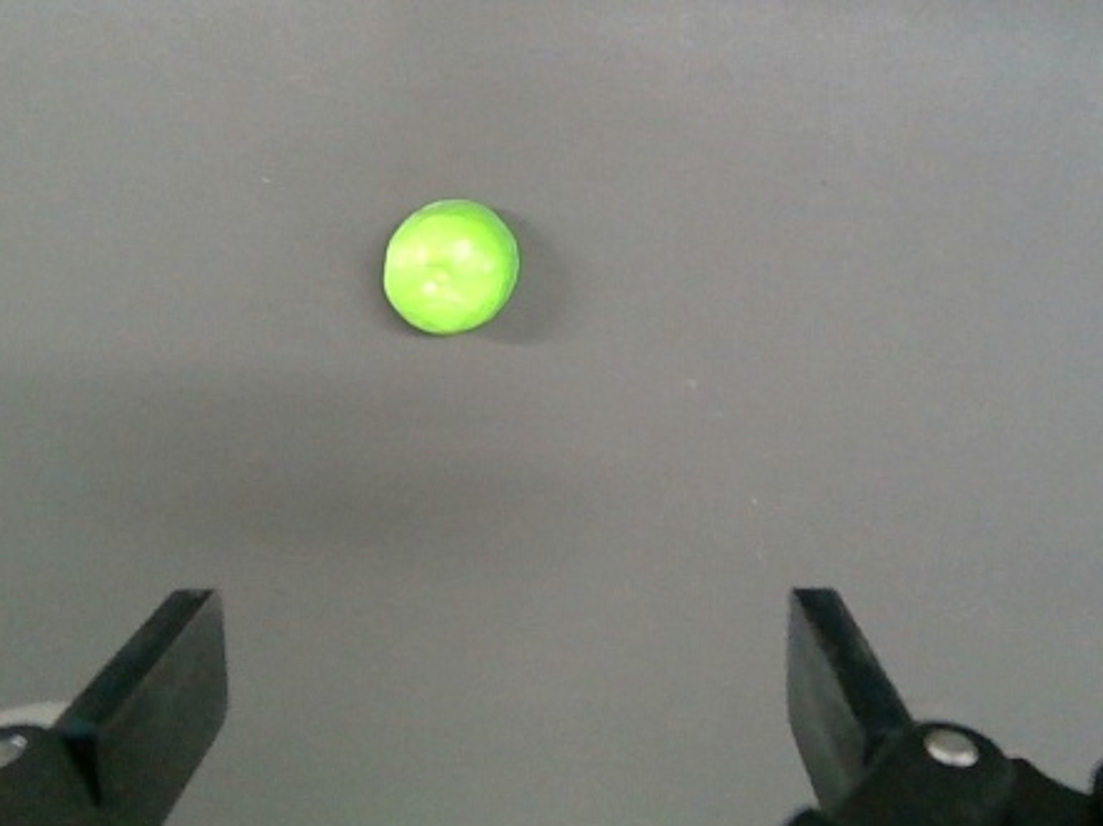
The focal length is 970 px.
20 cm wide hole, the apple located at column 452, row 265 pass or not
Yes
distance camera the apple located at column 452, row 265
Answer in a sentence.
The scene depth at the apple located at column 452, row 265 is 53.2 cm.
